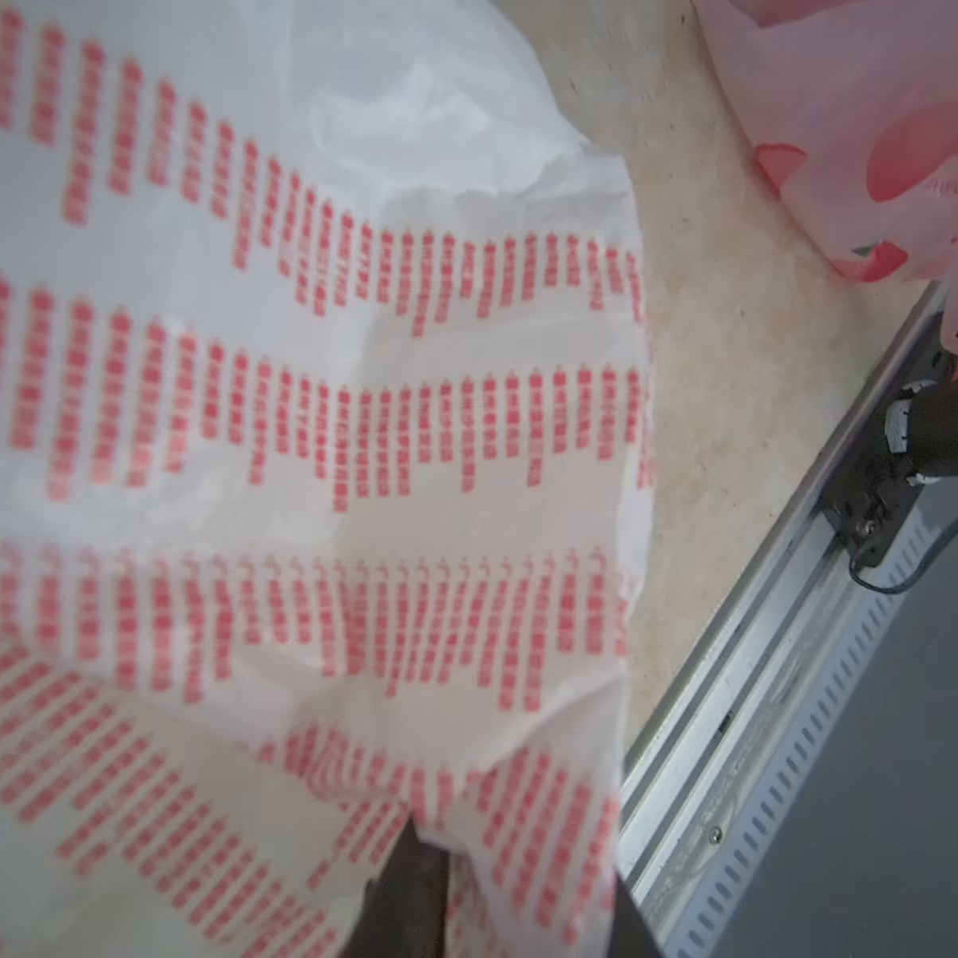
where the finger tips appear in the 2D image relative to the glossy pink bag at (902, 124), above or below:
below
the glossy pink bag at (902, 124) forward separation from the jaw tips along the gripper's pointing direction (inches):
10
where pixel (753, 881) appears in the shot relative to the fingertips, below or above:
below
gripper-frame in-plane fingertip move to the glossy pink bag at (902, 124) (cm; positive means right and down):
(21, -13)
